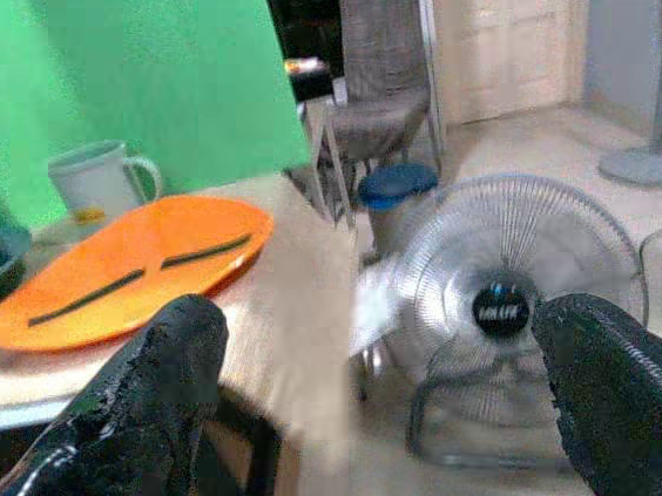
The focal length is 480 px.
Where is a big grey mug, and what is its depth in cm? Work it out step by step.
Location: (94, 177)
Opposite edges: (62, 198), (147, 159)
Span in pixels = √((147 − 62)² + (198 − 159)²) = 94 px
True span ≈ 9.0 cm
Depth = focal length × true span / span in pixels = 480 × 9.0 / 94 = 46.0 cm
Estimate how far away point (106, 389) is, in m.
0.065
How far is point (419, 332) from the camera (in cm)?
84.7
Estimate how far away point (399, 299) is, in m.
0.852
